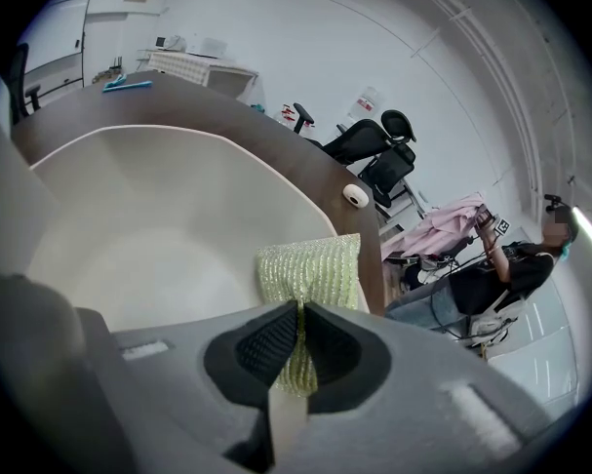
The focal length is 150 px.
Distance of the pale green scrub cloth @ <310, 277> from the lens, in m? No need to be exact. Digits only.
0.12
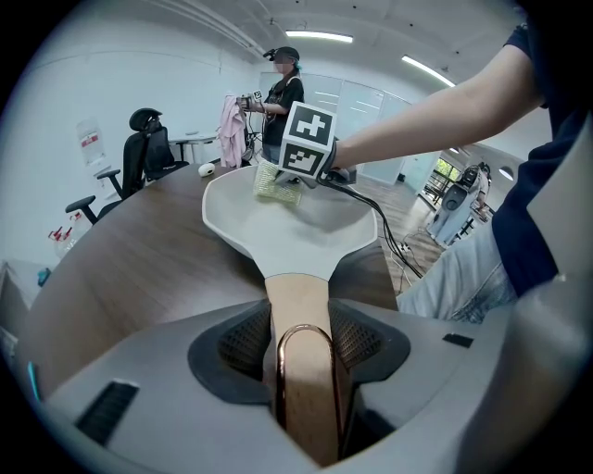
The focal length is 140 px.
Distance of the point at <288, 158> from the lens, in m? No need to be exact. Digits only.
0.18
